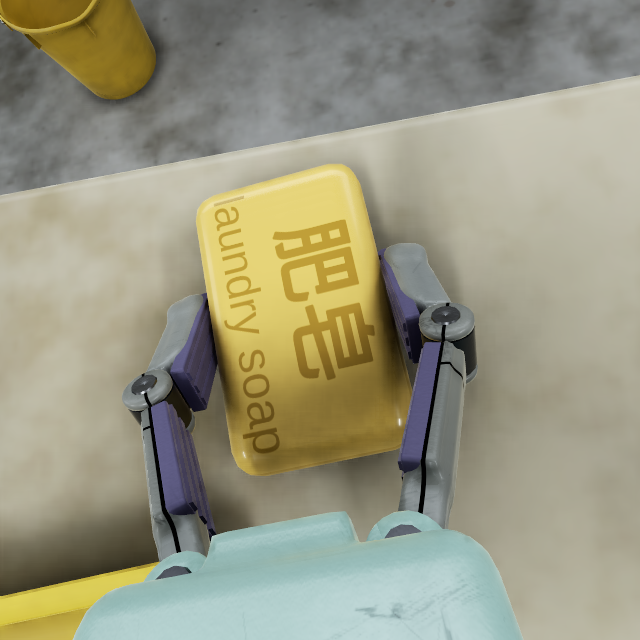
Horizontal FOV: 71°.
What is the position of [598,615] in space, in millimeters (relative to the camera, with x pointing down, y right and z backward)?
(83, 78, -127)

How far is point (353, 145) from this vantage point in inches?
6.59

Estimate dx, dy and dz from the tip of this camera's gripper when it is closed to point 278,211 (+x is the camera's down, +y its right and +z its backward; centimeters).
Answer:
(-3.0, -0.6, 0.0)

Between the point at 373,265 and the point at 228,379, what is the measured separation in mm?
51

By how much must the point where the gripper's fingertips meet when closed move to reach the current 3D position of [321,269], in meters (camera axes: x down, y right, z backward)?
(-0.013, 0.006, 0.005)

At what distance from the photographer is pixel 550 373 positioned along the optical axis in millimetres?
141

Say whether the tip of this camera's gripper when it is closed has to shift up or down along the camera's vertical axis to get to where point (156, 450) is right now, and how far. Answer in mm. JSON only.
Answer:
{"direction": "down", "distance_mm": 27}

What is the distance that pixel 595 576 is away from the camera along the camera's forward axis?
129mm

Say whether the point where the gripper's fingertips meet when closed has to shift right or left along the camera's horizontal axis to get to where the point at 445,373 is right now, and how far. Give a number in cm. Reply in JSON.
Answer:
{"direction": "right", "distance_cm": 3.0}

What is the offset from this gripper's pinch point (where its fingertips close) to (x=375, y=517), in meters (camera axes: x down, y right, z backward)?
(0.063, 0.023, -0.011)

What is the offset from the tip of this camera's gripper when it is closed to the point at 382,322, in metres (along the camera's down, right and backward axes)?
(0.002, 0.023, 0.009)

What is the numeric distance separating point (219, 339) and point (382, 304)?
46 mm

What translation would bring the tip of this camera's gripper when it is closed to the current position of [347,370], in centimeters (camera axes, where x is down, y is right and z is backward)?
(1.4, 1.3, 1.2)

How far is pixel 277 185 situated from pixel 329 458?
7.8 centimetres

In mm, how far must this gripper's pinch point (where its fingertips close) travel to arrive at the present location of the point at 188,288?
57

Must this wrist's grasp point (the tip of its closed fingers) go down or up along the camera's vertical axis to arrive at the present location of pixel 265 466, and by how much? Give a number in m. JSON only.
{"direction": "down", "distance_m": 0.040}

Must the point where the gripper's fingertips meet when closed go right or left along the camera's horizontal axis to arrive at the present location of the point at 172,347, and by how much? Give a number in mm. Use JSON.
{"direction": "left", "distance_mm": 32}

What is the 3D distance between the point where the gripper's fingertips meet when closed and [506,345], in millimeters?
68

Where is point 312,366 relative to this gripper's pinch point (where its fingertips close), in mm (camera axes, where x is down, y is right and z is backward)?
(14, 4, 10)

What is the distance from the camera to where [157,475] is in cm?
8.5
